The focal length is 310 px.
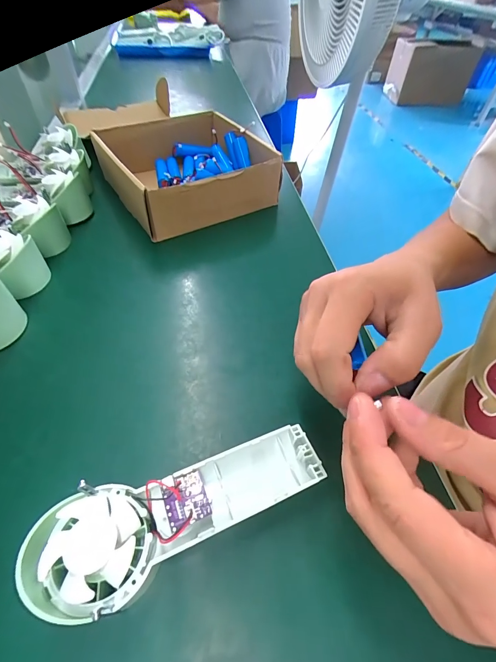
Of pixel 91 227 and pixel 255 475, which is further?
pixel 91 227

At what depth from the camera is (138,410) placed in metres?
0.26

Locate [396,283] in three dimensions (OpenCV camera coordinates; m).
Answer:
(0.087, -0.028, 0.182)

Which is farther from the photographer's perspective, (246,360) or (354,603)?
(246,360)

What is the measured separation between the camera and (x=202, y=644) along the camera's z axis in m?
0.17

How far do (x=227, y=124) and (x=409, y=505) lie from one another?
59.6 centimetres

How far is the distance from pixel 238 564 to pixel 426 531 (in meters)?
0.14

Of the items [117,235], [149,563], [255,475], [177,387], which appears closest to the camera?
[149,563]

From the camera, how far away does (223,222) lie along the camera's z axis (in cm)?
44.1

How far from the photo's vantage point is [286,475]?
8.40 inches

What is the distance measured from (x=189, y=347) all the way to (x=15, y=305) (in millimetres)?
176

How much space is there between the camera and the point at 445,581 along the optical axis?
0.368 feet

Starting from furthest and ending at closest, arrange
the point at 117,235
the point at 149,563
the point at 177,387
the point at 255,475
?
the point at 117,235 > the point at 177,387 > the point at 255,475 > the point at 149,563

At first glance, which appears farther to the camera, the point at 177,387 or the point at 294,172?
the point at 294,172

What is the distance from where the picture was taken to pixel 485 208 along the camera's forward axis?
27.1cm

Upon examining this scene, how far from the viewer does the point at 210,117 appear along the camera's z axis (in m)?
0.52

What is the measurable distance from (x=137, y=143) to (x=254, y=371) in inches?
16.38

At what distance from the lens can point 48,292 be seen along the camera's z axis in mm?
341

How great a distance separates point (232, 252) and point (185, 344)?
18.4cm

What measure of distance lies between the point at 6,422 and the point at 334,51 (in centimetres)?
92.3

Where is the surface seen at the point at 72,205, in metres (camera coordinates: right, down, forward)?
(-0.225, -0.161, 0.400)

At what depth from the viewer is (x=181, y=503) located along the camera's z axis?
19.3 cm

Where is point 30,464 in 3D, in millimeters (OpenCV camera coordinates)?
(-159, 98, 228)
